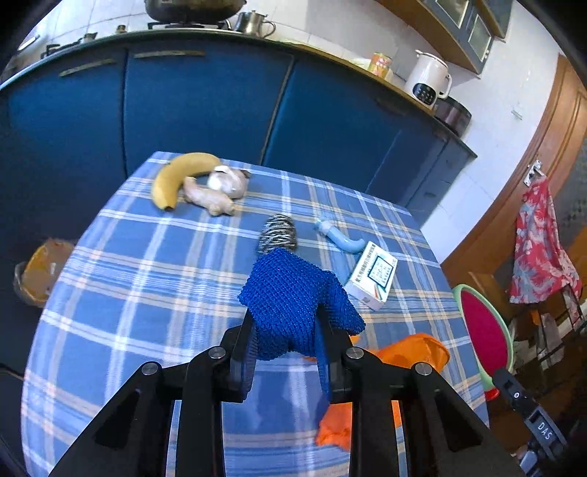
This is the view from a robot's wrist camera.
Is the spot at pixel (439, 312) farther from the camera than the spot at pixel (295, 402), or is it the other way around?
the spot at pixel (439, 312)

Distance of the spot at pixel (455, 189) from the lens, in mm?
1117 millimeters

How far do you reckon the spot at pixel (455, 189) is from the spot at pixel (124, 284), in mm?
1604 millimeters

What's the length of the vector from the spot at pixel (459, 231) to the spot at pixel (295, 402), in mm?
1492 millimeters

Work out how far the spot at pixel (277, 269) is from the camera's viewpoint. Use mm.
124 millimeters

